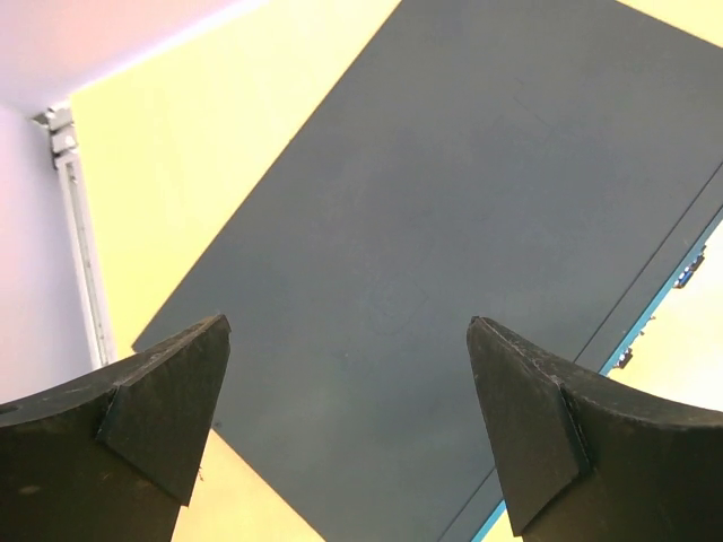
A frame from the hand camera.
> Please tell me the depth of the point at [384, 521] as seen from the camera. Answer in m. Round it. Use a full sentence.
The point at [384, 521] has a depth from the camera of 0.30 meters.
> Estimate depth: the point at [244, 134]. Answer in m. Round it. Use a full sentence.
The point at [244, 134] lies at roughly 0.41 meters from the camera.
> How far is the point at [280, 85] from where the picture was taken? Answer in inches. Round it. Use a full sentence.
From the lens, the point at [280, 85] is about 16 inches away.
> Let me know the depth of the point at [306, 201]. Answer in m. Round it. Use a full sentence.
From the lens, the point at [306, 201] is about 0.35 meters away.
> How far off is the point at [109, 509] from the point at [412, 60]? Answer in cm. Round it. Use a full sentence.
Measured in 3D, the distance from the point at [412, 60] to the point at [109, 509] is 36 centimeters.
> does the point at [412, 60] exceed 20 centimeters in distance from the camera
yes
